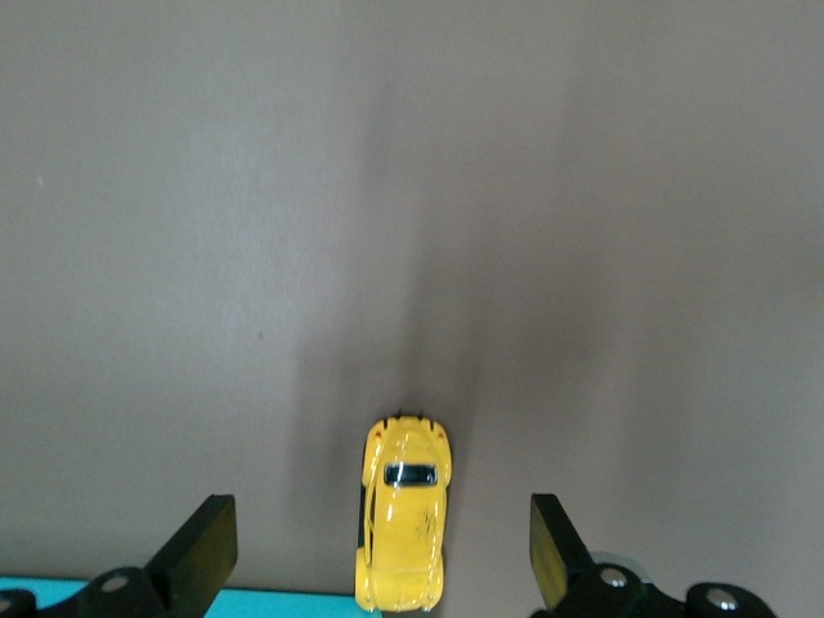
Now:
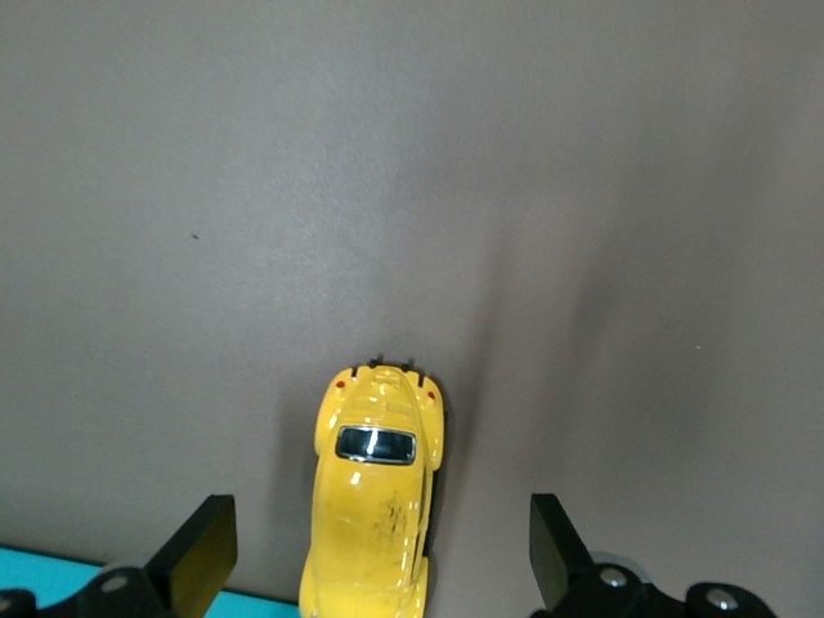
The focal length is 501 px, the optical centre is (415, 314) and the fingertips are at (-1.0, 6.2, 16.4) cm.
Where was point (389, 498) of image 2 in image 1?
[424, 509]
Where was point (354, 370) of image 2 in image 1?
[385, 422]
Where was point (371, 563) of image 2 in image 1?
[414, 554]
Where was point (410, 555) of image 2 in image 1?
[436, 547]
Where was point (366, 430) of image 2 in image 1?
[401, 465]
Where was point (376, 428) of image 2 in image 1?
[408, 462]
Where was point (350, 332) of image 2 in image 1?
[376, 396]
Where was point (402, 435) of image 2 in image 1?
[426, 466]
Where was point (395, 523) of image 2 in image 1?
[429, 525]
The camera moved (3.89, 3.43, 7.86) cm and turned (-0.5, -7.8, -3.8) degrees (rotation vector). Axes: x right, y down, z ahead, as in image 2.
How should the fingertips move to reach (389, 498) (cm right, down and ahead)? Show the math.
In image 1: (424, 509)
Lens distortion: small
Corrected for the turn = (424, 509) rotated by (0.5, 7.8, 3.8) degrees = (480, 508)
Parallax in x = 480 − 389 = 91 px
Pixels from centre = 480 − 415 = 65 px
Depth = (focal length × move right − pixels from centre × move ahead) / parallax = (501 × 3.89 − 65 × 7.86) / 91 = (1948.89 − 510.9) / 91 = 1437.99 / 91 = 15.8 cm
Right of the camera = (x − centre x) × depth / focal length = (389 − 415) × 15.8 / 501 = -0.8 cm
Down from the camera = (y − centre y) × depth / focal length = (498 − 314) × 15.8 / 501 = 5.8 cm
From the fingertips = (right, down, depth) − fingertips = (-0.8, 5.8, 15.8) − (-1.0, 6.2, 16.4) = (0.2, -0.4, -0.6) cm
Between the fingers? yes
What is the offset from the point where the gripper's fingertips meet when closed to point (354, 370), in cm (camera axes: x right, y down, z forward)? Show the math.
In image 1: (385, 422)
Lens distortion: small
Corrected for the turn = (385, 422) rotated by (0.5, 7.8, 3.8) degrees = (446, 417)
Parallax in x = 446 − 354 = 92 px
Pixels from centre = 446 − 415 = 31 px
Depth = (focal length × move right − pixels from centre × move ahead) / parallax = (501 × 3.89 − 31 × 7.86) / 92 = (1948.89 − 243.66) / 92 = 1705.23 / 92 = 18.5 cm
Right of the camera = (x − centre x) × depth / focal length = (354 − 415) × 18.5 / 501 = -2.3 cm
Down from the camera = (y − centre y) × depth / focal length = (370 − 314) × 18.5 / 501 = 2.1 cm
From the fingertips = (right, down, depth) − fingertips = (-2.3, 2.1, 18.5) − (-1.0, 6.2, 16.4) = (-1.3, -4.1, 2.1) cm
Between the fingers? no
